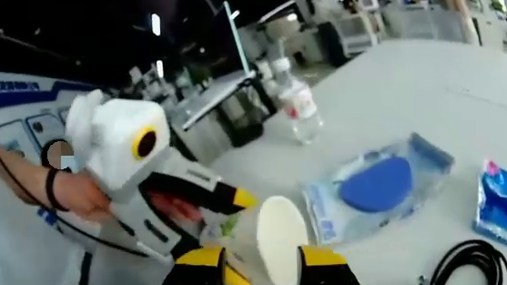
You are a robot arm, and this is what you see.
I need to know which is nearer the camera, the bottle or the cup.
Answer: the cup
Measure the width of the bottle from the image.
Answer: 5.9 centimetres
